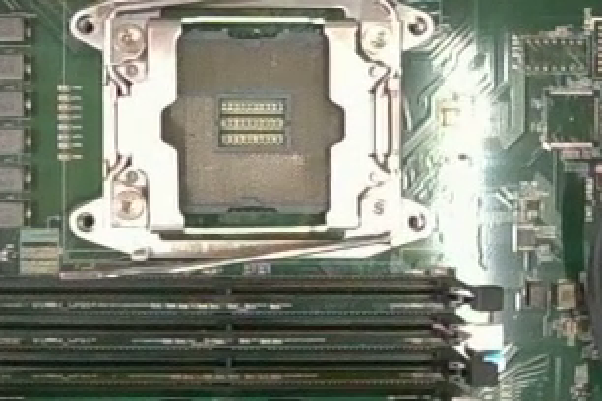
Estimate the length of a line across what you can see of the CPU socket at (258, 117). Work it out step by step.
Actual span ≈ 8.4 cm
Edges: (103, 121), (402, 115)
Apparent span = √((402 − 103)² + (121 − 115)²) = 299 px
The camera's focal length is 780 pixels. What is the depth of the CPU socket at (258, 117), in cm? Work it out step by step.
Depth = focal length × actual span / apparent span = 780 × 8.4 / 299 = 21.9 cm
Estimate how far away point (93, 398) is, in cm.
21.8
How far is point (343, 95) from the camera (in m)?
0.22
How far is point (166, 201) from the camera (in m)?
0.21
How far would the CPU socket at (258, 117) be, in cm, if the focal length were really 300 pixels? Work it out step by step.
Depth = focal length × actual span / apparent span = 300 × 8.4 / 299 = 8.4 cm
